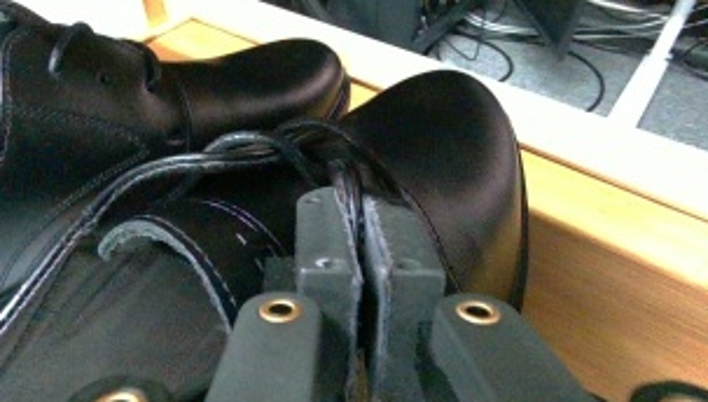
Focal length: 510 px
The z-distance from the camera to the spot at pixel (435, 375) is 7.0 centimeters.
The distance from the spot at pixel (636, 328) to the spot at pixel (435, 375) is 18.5 centimeters.
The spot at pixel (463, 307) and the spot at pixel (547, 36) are 169.9 centimeters apart.
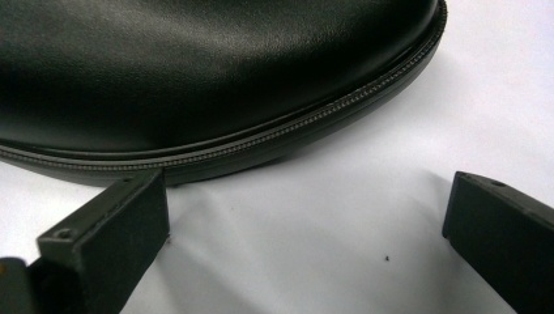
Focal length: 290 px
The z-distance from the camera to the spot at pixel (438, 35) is 9.9 centimeters.
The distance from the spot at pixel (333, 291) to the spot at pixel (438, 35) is 9.4 centimeters.
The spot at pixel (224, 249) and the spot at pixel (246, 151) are 3.5 centimeters apart.
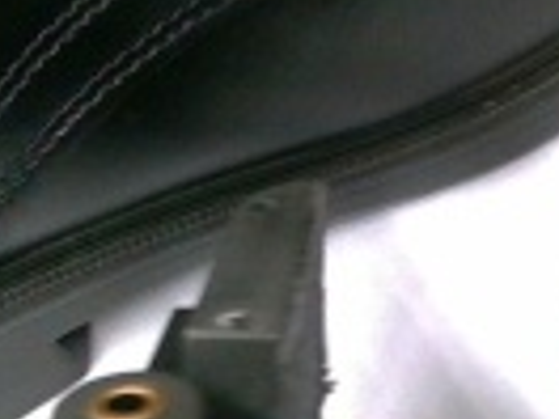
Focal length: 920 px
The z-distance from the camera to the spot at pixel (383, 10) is 12.5 centimeters.
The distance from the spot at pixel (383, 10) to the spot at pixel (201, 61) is 2.6 centimeters.
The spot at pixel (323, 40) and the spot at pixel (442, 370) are 5.3 centimeters apart.
